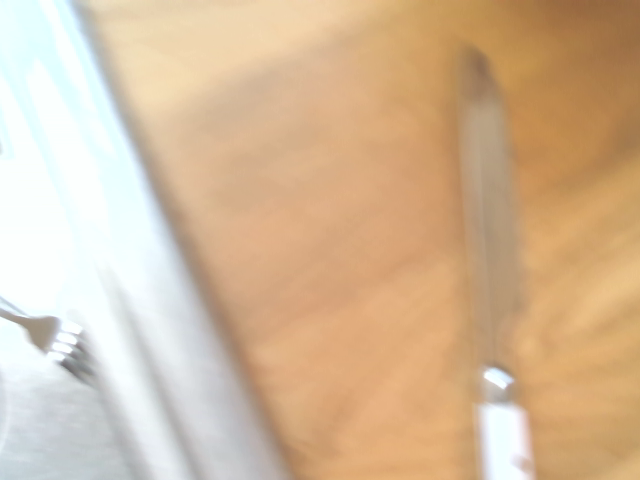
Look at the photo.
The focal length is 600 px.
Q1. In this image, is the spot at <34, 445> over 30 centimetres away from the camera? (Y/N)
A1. Y.

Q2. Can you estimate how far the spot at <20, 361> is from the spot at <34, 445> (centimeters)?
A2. 5.5

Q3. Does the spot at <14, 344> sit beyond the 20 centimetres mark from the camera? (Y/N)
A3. Y.

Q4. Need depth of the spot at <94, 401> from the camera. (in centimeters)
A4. 40.5

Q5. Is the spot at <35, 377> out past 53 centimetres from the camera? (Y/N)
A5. N.

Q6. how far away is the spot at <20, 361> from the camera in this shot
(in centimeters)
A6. 40.6

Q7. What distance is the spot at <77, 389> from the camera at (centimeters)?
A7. 40.5

